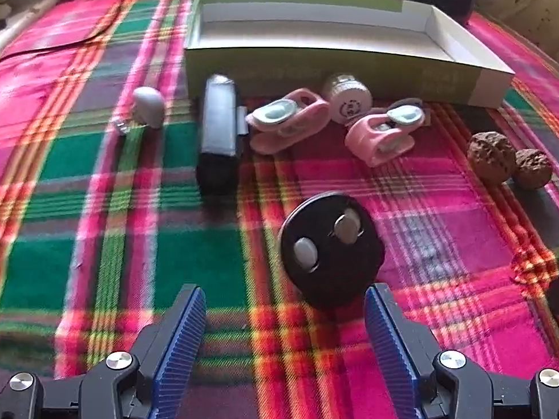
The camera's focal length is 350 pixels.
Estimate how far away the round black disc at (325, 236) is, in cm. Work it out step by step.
Actual size ~ 4.1 cm
Edges: (308, 198), (354, 300)
Size in the image = sqrt((354 - 308)**2 + (300 - 198)**2) = 112 px
Depth = focal length * actual size / size in the image = 350 * 4.1 / 112 = 12.8 cm
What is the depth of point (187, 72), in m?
0.192
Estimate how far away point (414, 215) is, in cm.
16.1
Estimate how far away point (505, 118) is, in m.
0.236
